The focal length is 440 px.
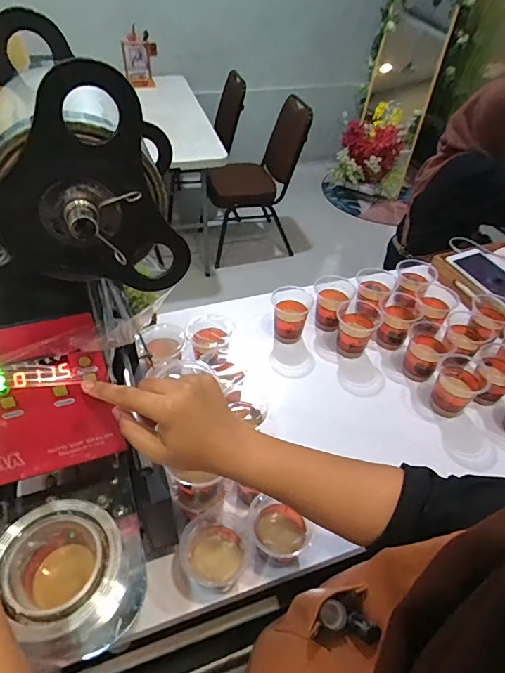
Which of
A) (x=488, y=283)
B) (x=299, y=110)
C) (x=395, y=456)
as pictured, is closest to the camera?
(x=395, y=456)

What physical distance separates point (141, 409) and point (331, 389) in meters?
0.546

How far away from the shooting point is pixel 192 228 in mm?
2460

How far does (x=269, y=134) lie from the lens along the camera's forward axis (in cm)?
234.3

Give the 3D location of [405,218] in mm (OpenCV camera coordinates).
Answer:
(550, -424, 1575)

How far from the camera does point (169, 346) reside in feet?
2.670

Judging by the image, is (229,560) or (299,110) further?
(299,110)

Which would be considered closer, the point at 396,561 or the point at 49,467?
the point at 396,561

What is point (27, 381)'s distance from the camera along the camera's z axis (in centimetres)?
39.5

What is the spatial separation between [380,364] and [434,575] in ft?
2.472

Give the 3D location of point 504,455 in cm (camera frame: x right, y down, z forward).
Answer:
(45.6, 21.5, 79.1)

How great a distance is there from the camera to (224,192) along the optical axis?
238.6cm

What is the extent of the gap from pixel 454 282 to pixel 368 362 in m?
0.335

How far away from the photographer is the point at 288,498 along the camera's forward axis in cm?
42.6

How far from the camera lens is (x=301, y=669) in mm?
300

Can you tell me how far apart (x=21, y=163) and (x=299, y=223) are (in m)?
2.416

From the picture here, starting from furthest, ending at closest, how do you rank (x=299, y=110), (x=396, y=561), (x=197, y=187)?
(x=197, y=187)
(x=299, y=110)
(x=396, y=561)

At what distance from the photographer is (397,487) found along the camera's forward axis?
1.410 feet

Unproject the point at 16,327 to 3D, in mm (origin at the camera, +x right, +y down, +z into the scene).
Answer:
(-201, -8, 374)

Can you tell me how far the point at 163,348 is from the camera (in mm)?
808

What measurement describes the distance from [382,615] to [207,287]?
7.021ft

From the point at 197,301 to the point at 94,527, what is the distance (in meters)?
1.828

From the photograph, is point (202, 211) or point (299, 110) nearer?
point (299, 110)
